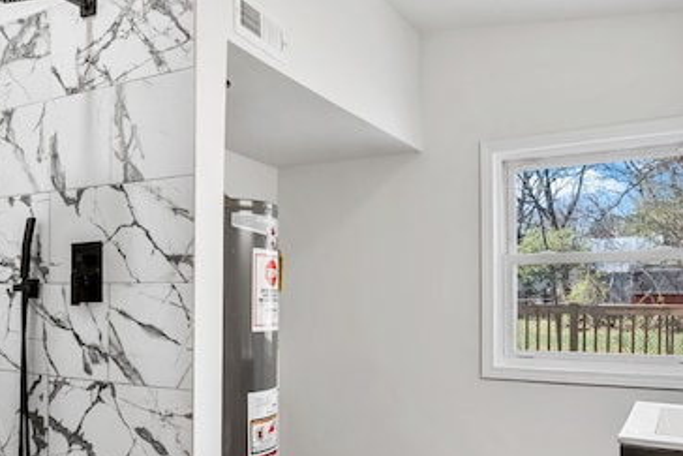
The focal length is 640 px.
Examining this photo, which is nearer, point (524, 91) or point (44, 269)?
point (44, 269)

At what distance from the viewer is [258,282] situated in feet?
7.90

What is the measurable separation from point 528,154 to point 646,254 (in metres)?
0.79

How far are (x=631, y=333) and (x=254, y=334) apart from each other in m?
2.14

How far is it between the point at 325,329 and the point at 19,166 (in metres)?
2.23

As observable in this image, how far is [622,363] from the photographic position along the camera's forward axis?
3464mm

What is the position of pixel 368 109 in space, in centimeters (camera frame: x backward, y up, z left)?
(-319, 56, -12)

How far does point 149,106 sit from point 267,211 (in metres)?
0.64

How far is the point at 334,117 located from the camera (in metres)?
3.07

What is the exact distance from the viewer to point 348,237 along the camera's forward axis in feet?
13.1

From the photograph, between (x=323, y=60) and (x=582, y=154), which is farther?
(x=582, y=154)

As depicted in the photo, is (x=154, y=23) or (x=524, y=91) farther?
(x=524, y=91)

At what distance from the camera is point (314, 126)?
127 inches

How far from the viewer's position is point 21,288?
2131 millimetres

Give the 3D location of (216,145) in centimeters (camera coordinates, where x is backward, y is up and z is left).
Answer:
(-203, 26, 40)

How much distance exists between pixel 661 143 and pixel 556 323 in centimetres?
104

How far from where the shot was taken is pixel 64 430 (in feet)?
6.79

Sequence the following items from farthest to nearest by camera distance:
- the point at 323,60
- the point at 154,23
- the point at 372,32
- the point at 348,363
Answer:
the point at 348,363, the point at 372,32, the point at 323,60, the point at 154,23

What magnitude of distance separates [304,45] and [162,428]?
1.59 m

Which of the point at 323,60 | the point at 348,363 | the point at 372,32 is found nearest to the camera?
the point at 323,60

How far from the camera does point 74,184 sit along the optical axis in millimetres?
2152

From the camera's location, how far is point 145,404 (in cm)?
193

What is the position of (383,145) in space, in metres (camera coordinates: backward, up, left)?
(-3.68, 0.45, -0.22)
